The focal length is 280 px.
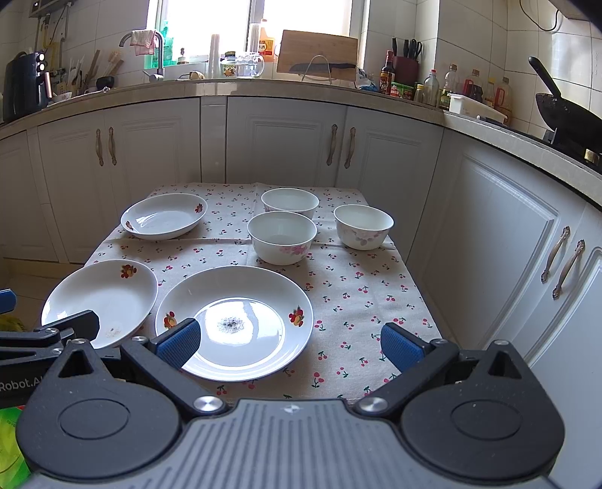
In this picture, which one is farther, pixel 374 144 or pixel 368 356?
pixel 374 144

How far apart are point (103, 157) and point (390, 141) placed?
40.34 inches

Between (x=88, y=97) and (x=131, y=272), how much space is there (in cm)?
76.7

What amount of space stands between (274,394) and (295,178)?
78.7cm

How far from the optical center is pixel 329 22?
1049mm

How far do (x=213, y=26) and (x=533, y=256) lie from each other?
1.595m

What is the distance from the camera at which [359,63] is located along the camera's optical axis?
3.541 feet

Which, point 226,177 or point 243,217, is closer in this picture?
point 243,217

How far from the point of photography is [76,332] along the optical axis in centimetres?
12.0

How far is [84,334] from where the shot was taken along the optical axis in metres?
0.127

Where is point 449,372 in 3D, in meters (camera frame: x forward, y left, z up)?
(0.078, -0.052, -0.038)

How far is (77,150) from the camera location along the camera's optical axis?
2.541 ft

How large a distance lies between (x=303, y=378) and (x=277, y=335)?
6.2cm

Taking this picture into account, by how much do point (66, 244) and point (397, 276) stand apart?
53.38 inches

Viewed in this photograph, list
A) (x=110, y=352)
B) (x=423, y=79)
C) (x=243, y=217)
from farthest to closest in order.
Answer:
(x=423, y=79) > (x=243, y=217) > (x=110, y=352)

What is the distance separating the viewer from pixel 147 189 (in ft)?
2.971

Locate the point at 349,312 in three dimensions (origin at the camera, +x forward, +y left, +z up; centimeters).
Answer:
(36.4, -7.7, -7.3)

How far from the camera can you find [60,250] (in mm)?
1015

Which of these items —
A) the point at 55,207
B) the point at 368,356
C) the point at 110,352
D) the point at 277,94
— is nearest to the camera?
the point at 110,352

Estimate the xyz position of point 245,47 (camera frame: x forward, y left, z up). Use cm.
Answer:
(108.8, 23.1, 104.1)

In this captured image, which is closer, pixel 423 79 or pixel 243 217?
pixel 243 217

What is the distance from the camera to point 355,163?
0.900m

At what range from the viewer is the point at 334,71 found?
103.2 cm
